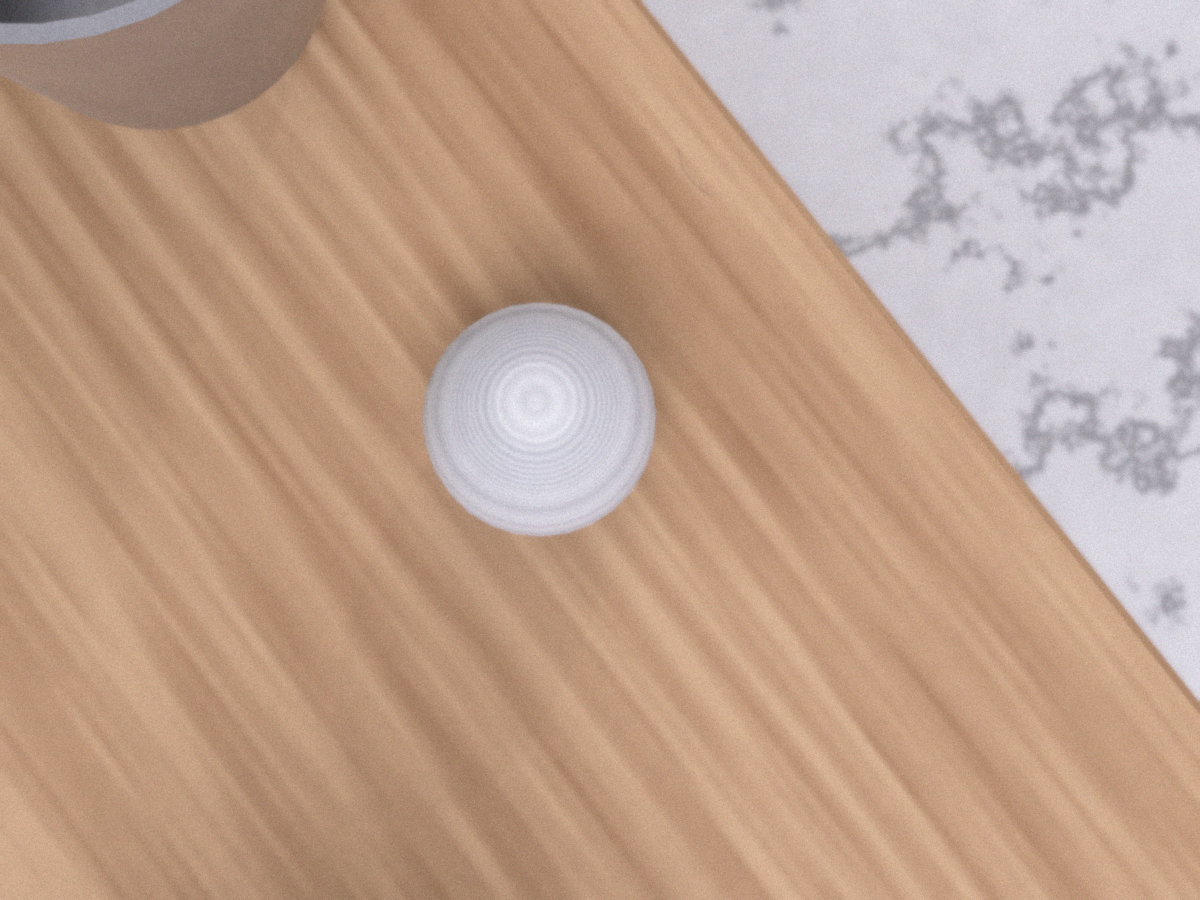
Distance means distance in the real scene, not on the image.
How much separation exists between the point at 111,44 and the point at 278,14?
0.046 meters

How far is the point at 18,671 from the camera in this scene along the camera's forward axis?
0.363m

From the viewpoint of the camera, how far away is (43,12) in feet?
1.229

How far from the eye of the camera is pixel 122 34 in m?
0.291

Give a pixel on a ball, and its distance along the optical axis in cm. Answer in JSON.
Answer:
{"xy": [539, 419], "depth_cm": 32.8}

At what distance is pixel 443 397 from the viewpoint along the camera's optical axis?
1.104 ft

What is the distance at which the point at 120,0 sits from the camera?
37.5 centimetres

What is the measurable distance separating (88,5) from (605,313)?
111 mm

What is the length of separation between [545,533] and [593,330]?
0.035 m

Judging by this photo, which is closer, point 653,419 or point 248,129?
point 653,419

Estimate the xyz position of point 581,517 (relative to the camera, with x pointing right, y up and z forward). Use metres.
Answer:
(-0.003, -0.011, 0.340)

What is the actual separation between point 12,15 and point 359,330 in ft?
0.284

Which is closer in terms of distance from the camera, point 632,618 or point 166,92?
point 166,92

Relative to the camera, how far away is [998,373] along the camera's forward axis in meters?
1.220

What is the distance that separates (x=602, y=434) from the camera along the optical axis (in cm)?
33.2

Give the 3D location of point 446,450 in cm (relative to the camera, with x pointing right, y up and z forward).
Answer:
(-2.5, 0.0, 33.6)

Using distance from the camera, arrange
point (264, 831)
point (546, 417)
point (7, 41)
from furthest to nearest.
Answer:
point (264, 831), point (546, 417), point (7, 41)

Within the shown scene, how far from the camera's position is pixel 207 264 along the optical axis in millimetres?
372
